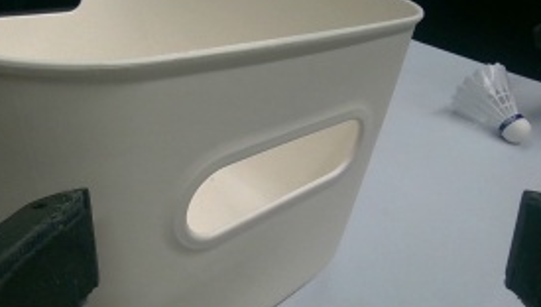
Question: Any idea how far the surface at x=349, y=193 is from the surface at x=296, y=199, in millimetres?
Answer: The real-world distance between the surface at x=349, y=193 and the surface at x=296, y=199 is approximately 49 millimetres.

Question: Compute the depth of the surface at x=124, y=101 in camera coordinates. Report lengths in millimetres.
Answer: The surface at x=124, y=101 lies at roughly 99 millimetres from the camera.

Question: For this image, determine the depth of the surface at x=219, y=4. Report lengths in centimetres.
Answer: In this image, the depth of the surface at x=219, y=4 is roughly 28.3 centimetres.

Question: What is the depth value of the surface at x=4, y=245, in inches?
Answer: Relative to the camera, the surface at x=4, y=245 sits at a depth of 2.5 inches.

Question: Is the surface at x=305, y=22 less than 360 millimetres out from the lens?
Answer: Yes

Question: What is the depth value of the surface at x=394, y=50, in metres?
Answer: The distance from the camera to the surface at x=394, y=50 is 0.172 metres.

